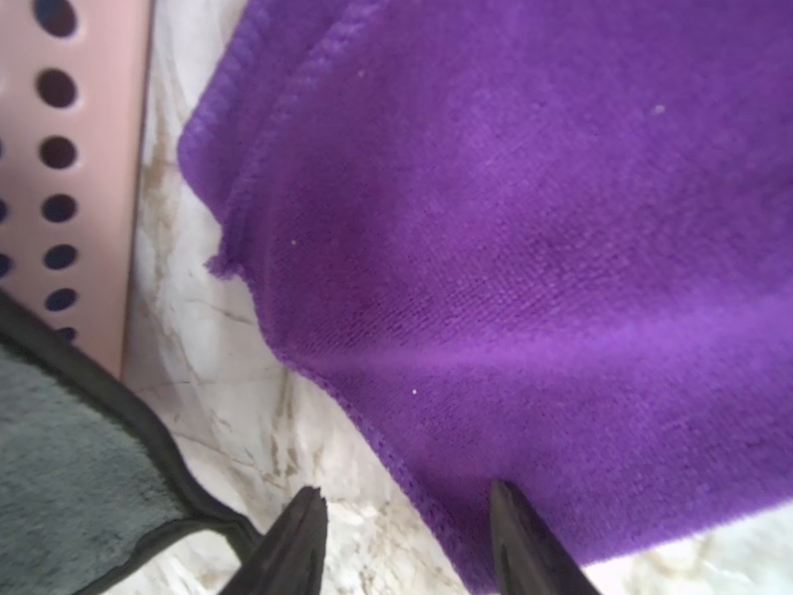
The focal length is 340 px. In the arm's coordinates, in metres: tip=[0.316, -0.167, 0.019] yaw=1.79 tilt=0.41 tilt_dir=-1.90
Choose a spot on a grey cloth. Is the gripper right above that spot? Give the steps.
Grey cloth: at (10, 440)
Where the gripper would land: (412, 494)
Error right in the image ≈ -0.093 m
Error up in the image ≈ 0.022 m
Image right, in the arm's axes = (cos(yaw), sin(yaw)) = (cos(1.79), sin(1.79)) = (-0.217, 0.976)
Image up, in the arm's axes = (-sin(yaw), cos(yaw)) = (-0.976, -0.217)
Move = error right · image right + error up · image up = -0.093 · (-0.217, 0.976) + 0.022 · (-0.976, -0.217) = (-0.001, -0.096) m
Goal = tip + move = (0.316, -0.167) + (-0.001, -0.096) = (0.315, -0.263) m
Length of the move = √((-0.001)² + (-0.096)²) = 0.096 m
Lined up (within 0.02 m)? 0.096 ≥ 0.02, so no
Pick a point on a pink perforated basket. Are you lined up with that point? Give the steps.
Pink perforated basket: at (104, 205)
Where the gripper would land: (412, 494)
Error right in the image ≈ -0.095 m
Error up in the image ≈ 0.075 m
Image right, in the arm's axes = (cos(yaw), sin(yaw)) = (cos(1.79), sin(1.79)) = (-0.217, 0.976)
Image up, in the arm's axes = (-sin(yaw), cos(yaw)) = (-0.976, -0.217)
Move = error right · image right + error up · image up = -0.095 · (-0.217, 0.976) + 0.075 · (-0.976, -0.217) = (-0.053, -0.109) m
Goal = tip + move = (0.316, -0.167) + (-0.053, -0.109) = (0.263, -0.276) m
Length of the move = √((-0.053)² + (-0.109)²) = 0.121 m
Lined up (within 0.02 m)? 0.121 ≥ 0.02, so no
